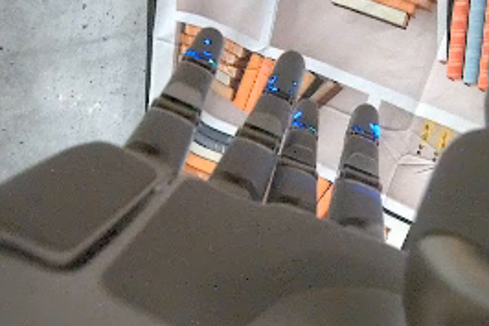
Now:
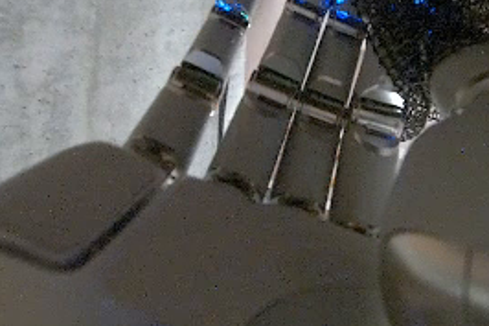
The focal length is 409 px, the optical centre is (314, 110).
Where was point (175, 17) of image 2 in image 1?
out of view
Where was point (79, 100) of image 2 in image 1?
out of view
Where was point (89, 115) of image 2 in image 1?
out of view
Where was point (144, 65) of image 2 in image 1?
out of view
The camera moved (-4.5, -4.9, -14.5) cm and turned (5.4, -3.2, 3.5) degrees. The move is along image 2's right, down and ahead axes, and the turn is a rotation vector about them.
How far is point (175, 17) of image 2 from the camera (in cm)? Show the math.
Match in image 1: out of view, so can't triangulate
Estimated depth: about 80.9 cm
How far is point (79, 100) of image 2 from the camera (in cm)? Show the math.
Match in image 1: out of view, so can't triangulate
Estimated depth: about 66.2 cm
